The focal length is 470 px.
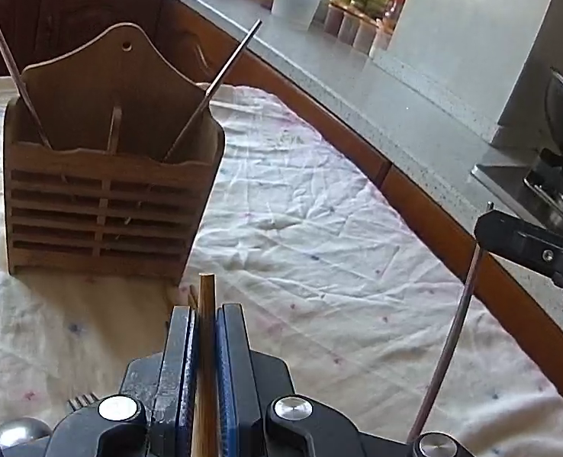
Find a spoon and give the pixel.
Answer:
(20,430)

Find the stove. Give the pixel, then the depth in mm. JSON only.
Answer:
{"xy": [562, 201], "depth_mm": 687}

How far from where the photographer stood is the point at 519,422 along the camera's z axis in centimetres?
37.4

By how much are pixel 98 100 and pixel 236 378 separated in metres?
0.28

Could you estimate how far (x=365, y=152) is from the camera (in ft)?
2.36

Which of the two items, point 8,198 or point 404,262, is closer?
point 8,198

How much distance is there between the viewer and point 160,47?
1257 mm

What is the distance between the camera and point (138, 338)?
1.056 ft

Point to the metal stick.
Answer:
[448,348]

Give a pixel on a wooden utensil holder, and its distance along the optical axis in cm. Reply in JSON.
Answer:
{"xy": [110, 186], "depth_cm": 29.9}

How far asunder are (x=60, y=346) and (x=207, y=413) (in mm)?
220

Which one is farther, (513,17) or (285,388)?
(513,17)

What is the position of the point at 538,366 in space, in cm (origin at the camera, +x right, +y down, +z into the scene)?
(32.2, 17.0, 50.1)

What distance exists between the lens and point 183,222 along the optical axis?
33.8 centimetres

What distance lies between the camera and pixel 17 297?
11.91 inches

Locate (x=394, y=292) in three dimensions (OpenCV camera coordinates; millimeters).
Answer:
(117, 65, 471)

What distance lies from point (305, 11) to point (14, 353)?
107.2 centimetres

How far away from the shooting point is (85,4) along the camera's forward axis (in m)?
1.10

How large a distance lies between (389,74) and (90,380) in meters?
0.96

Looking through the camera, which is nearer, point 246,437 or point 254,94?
point 246,437

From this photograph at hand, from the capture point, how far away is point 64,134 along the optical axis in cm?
31.6
